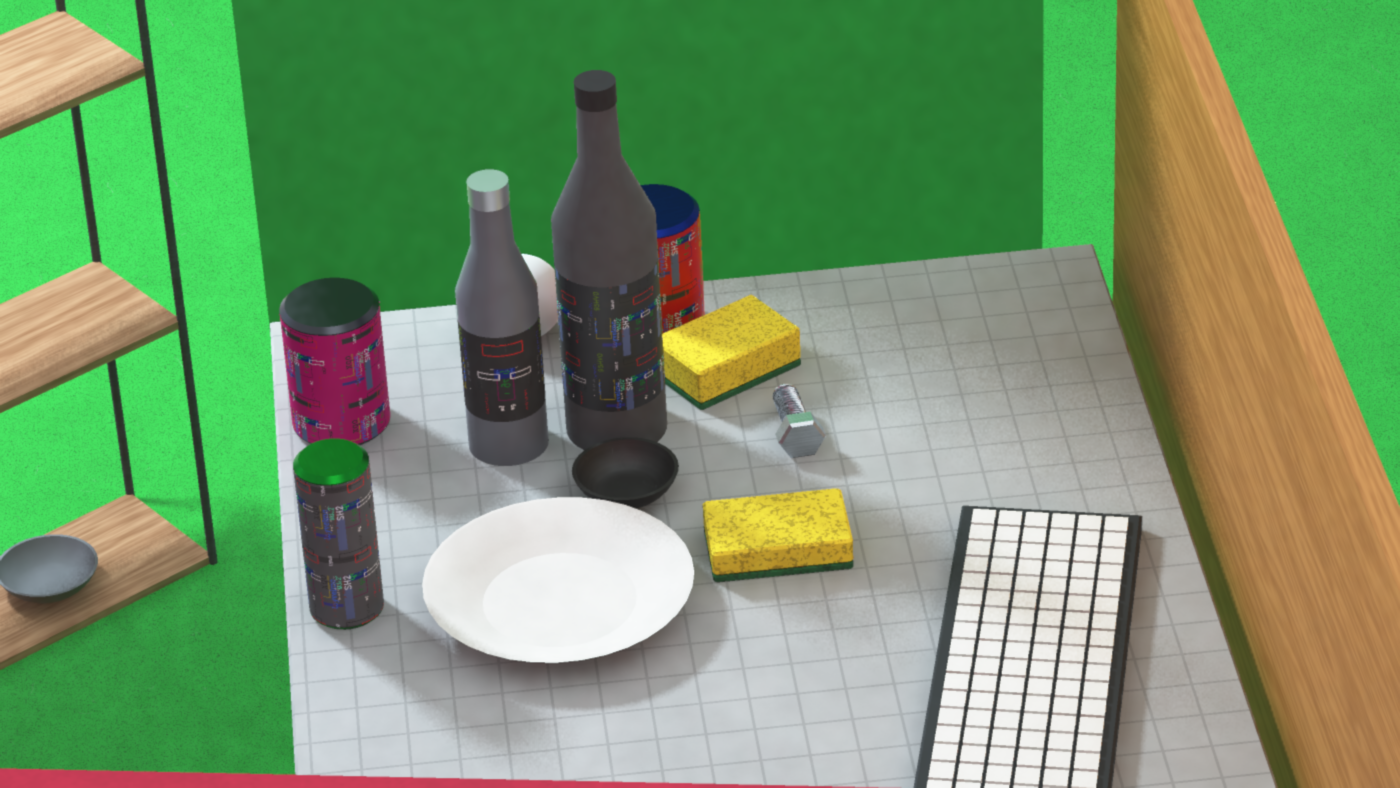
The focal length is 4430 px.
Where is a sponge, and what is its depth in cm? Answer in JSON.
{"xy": [777, 535], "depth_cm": 315.7}
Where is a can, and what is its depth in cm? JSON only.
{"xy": [335, 361], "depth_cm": 326.2}
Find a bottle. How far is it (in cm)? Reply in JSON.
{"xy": [607, 283], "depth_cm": 320.3}
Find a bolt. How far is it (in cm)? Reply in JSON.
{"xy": [796, 424], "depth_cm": 326.1}
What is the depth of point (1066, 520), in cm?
317.3
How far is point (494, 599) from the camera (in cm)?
314.6
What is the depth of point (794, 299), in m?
3.45
